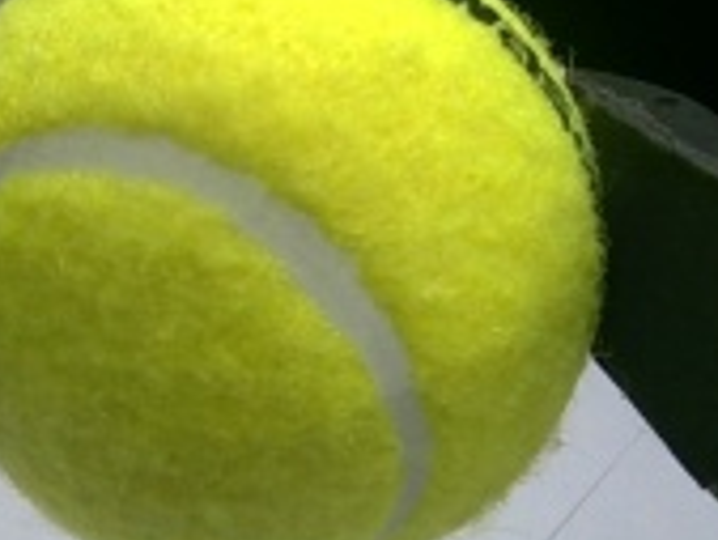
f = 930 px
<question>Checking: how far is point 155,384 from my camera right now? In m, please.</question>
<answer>It's about 0.079 m away.</answer>
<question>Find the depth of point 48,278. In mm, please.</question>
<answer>It's 78 mm away.</answer>
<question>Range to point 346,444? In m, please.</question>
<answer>0.081 m, roughly.</answer>
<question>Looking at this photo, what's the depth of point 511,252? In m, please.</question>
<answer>It's 0.084 m away.</answer>
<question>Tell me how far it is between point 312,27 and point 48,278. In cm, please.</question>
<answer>Around 3.1 cm, point to point.</answer>
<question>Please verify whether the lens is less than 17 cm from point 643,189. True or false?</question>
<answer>true</answer>
